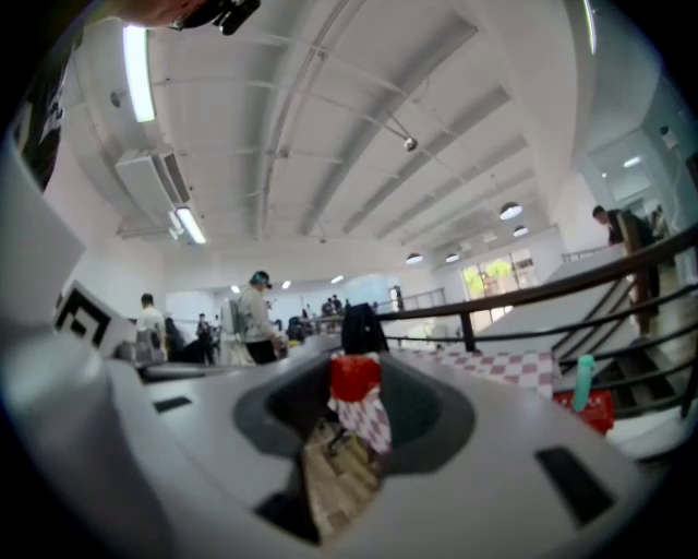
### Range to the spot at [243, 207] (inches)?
120.7 inches

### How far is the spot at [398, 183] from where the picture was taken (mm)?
3418 millimeters

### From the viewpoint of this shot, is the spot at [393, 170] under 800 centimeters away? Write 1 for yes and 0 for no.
1

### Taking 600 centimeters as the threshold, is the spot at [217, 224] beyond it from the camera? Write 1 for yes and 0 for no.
0

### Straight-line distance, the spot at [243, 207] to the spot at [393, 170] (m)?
3.368 meters

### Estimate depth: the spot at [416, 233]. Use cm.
582.0 centimeters

